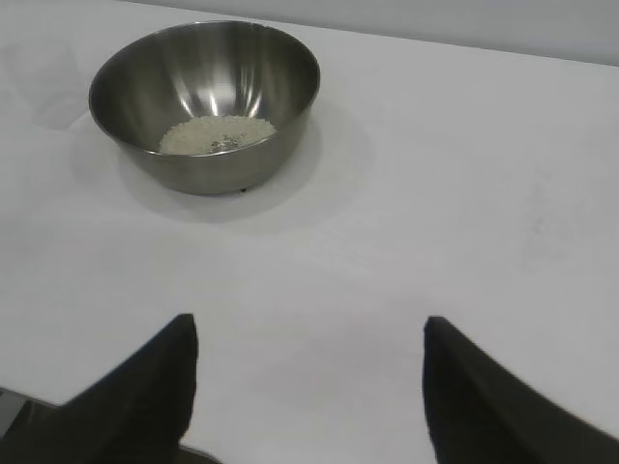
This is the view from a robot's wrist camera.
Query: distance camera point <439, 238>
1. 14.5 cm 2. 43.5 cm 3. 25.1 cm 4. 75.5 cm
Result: 2
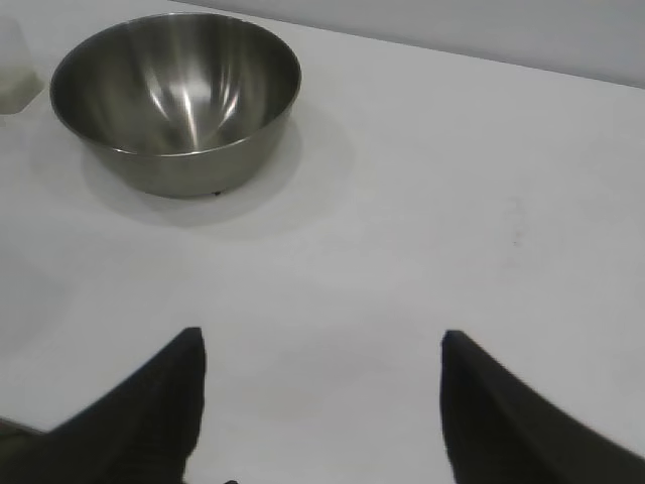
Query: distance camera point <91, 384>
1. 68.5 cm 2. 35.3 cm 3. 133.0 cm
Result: 2
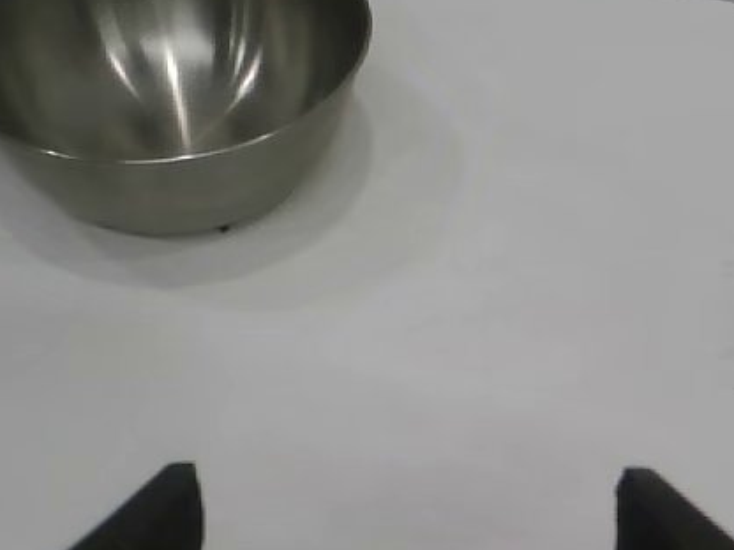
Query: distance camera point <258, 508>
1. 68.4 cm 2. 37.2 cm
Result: 2
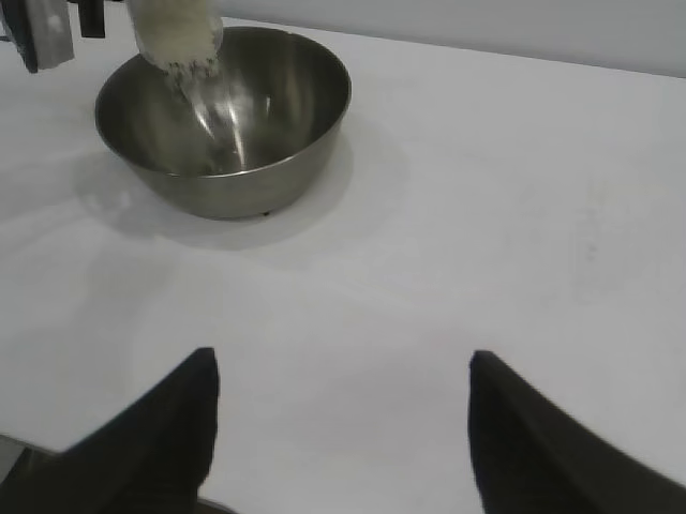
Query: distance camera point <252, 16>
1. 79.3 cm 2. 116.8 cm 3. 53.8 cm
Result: 1
